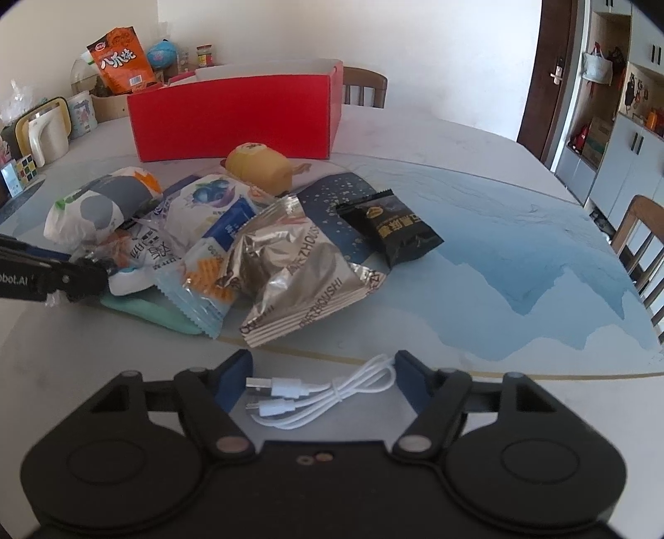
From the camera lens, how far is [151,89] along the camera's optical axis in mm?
336

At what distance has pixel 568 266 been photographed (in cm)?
23.5

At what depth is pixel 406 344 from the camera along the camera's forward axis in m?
0.176

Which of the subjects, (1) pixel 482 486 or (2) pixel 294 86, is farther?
(2) pixel 294 86

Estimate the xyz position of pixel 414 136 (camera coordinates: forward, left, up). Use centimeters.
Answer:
(44.8, -14.5, 24.1)

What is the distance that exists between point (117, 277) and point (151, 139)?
27.2 cm

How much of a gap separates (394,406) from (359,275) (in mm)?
81

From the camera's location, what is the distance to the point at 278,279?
15.5 cm

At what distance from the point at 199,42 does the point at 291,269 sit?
1.415m

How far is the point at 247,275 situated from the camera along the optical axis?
169mm

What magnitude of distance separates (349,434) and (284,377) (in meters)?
0.046

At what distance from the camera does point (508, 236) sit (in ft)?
0.856

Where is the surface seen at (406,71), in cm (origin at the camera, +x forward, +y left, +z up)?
(97.1, -31.6, 83.3)

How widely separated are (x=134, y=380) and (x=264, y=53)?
53.08 inches

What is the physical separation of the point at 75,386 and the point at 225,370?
12.9 centimetres

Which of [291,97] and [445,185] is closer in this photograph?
[291,97]

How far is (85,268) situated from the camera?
164 mm

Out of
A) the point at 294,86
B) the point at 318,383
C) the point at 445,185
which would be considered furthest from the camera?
the point at 445,185

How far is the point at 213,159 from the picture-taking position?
1.198 feet

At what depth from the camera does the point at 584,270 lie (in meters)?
0.232

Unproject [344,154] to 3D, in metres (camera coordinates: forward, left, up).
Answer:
(0.374, -0.025, 0.167)

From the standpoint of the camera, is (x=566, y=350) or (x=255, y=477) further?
(x=566, y=350)

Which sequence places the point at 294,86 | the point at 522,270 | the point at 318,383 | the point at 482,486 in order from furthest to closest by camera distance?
the point at 294,86, the point at 522,270, the point at 318,383, the point at 482,486
